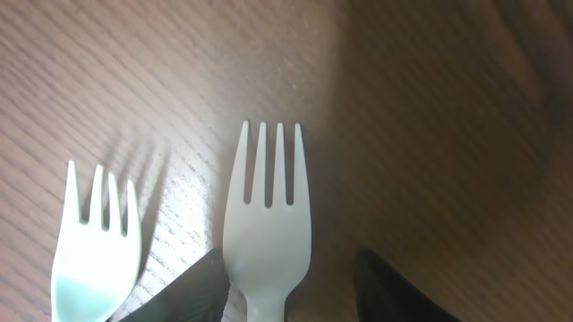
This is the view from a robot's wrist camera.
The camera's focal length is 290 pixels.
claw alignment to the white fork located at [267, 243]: Left 0.6 cm, then up 1.1 cm.
